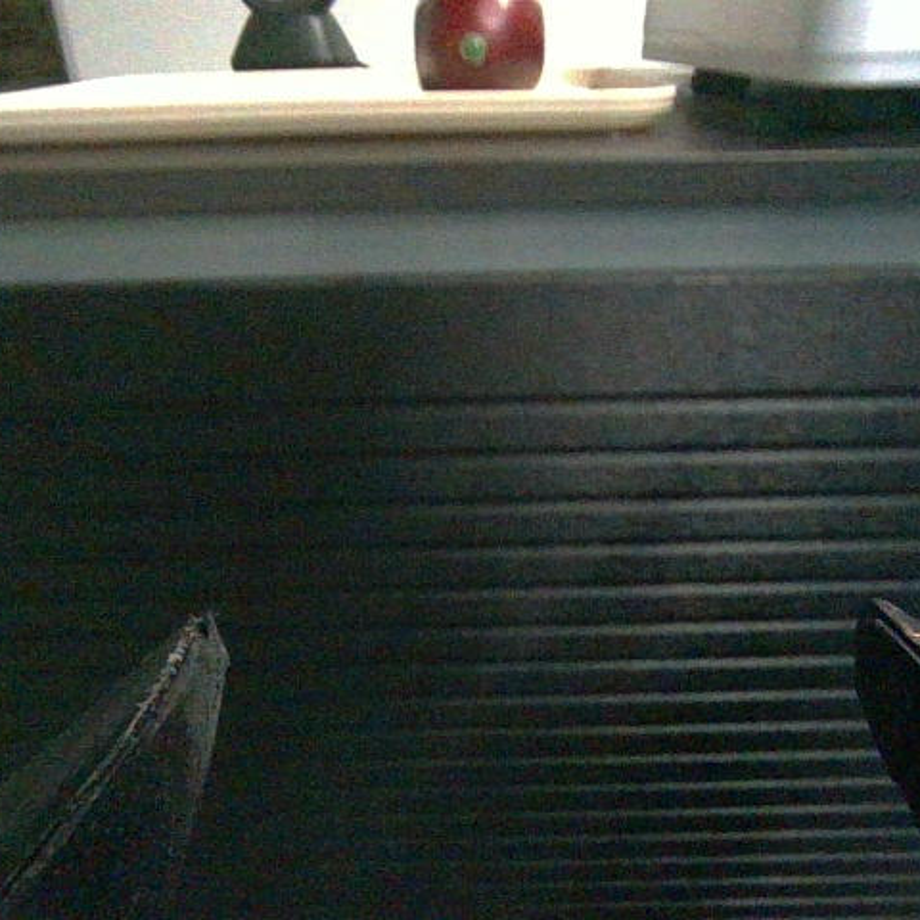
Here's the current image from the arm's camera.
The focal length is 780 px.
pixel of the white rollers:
No white rollers visible
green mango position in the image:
Not visible
